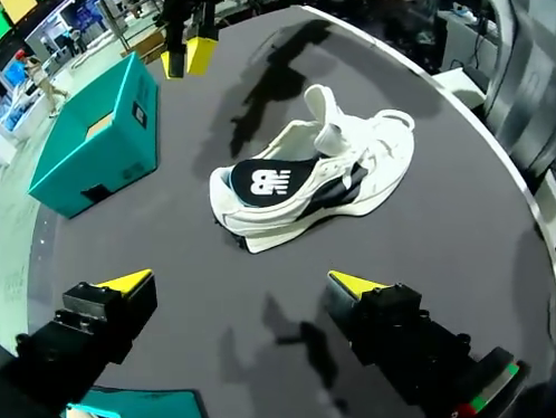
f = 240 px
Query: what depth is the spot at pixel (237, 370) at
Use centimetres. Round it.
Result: 25
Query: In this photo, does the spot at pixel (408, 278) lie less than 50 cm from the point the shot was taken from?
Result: Yes.
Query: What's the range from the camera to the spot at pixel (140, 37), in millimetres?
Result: 1860
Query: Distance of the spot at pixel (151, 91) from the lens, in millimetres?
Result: 509
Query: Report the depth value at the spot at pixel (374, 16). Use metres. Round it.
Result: 1.81
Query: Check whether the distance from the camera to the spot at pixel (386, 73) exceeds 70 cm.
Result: No.
